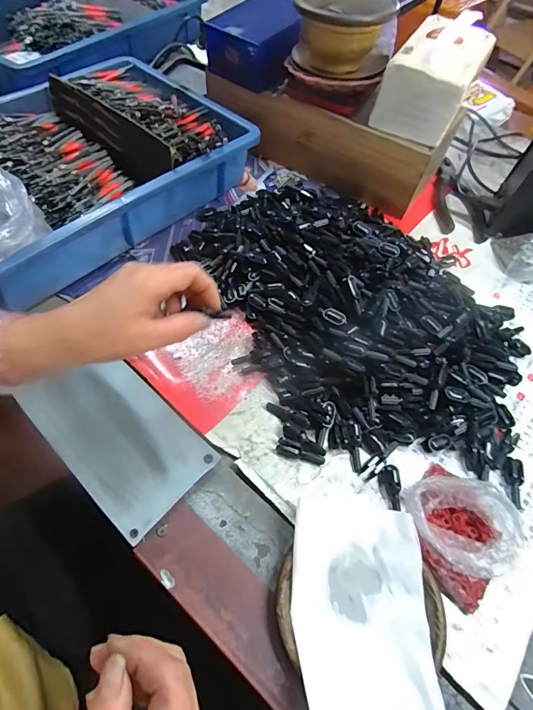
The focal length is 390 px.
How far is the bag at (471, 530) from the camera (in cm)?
30.4
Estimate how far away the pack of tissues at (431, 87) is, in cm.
45.1
